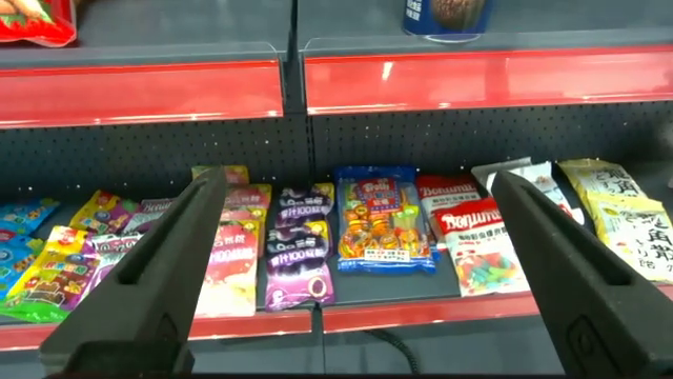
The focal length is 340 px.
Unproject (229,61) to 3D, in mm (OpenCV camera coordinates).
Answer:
(-70, -90, 229)

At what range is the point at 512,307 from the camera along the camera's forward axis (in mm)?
555

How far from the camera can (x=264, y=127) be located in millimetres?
629

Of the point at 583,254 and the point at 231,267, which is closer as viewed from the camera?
the point at 583,254

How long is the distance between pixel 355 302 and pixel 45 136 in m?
0.624

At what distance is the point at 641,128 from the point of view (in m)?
0.696

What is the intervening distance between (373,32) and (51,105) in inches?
8.97

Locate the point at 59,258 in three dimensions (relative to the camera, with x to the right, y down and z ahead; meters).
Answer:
(-0.470, 0.105, 0.589)

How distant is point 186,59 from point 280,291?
0.397m

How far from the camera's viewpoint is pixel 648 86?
0.252 m

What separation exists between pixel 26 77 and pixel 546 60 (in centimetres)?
35.1

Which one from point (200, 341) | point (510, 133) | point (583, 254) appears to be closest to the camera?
point (583, 254)

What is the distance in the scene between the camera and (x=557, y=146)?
2.338 ft

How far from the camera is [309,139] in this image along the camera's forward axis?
656mm

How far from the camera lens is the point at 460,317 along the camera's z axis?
55.5cm

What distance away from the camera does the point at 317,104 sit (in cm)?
24.1

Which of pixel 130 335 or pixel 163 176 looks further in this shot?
pixel 163 176

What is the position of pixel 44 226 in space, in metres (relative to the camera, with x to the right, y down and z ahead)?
(-0.548, 0.057, 0.652)

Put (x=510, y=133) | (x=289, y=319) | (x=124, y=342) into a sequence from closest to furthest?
(x=124, y=342) → (x=289, y=319) → (x=510, y=133)

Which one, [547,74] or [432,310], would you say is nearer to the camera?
[547,74]

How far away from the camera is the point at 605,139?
70.9 cm

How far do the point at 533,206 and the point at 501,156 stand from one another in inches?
26.98

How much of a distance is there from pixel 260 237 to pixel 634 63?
1.726 feet
